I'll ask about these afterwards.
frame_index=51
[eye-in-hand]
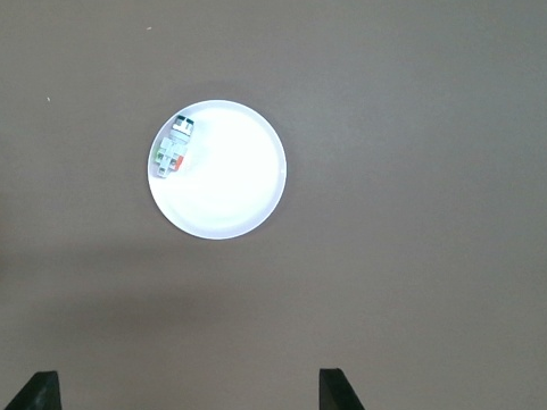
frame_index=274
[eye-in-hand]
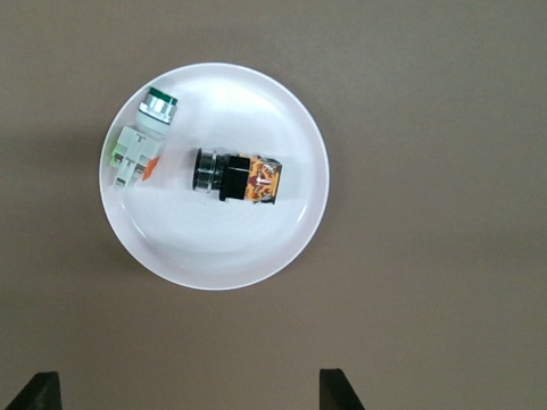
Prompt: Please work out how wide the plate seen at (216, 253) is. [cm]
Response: 18.4 cm.

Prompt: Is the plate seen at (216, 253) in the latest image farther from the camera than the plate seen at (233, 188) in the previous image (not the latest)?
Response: No.

